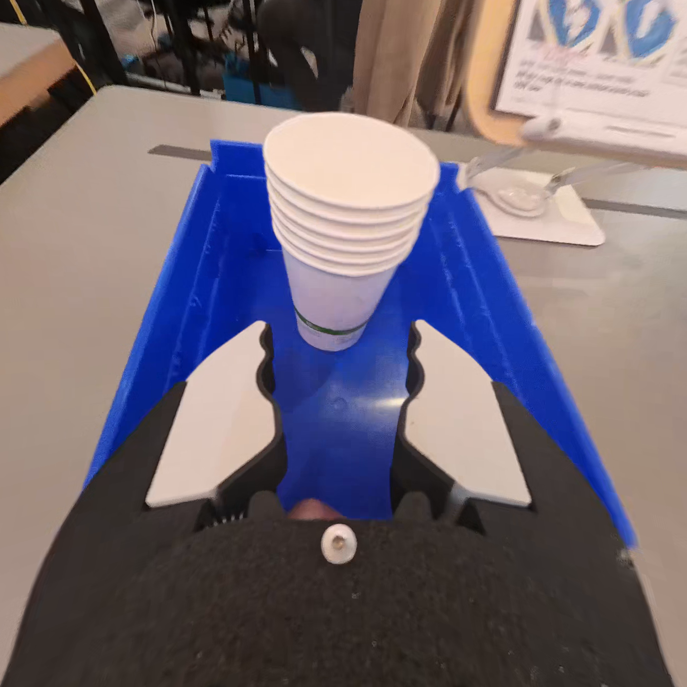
Input: please estimate depth for the cups seen at (344, 223)
Answer in a sentence.
Output: The cups seen at (344, 223) sit 0.13 m from the camera.
Input: Quick one: the surface at (686, 46) or the surface at (135, 384), which is farther out from the camera? Answer in a sentence.
Output: Of the surface at (135, 384) and the surface at (686, 46), the more distant from the viewpoint is the surface at (686, 46).
Input: Guess how far the surface at (313, 1) is from the lens. Answer in a sentence.
Output: Along the camera's viewing axis, the surface at (313, 1) is 1.16 m out.
Input: depth from camera for the surface at (170, 231)
Answer in a sentence.
Output: From the look of it, the surface at (170, 231) is 0.31 m from the camera.
Input: the depth at the surface at (478, 424)? Answer in a sentence.
Output: Measured from the camera, the surface at (478, 424) is 0.08 m away.
Input: Has the surface at (515, 203) got more than 0.62 m of space between it and the camera? True or false?
Output: false
Input: Would you say the surface at (595, 425) sits under 0.41 m away from the camera? True or false?
Output: true
Input: So how far is the cups seen at (344, 223) from the surface at (686, 46)? Answer in a sentence.
Output: The cups seen at (344, 223) and the surface at (686, 46) are 0.36 m apart.
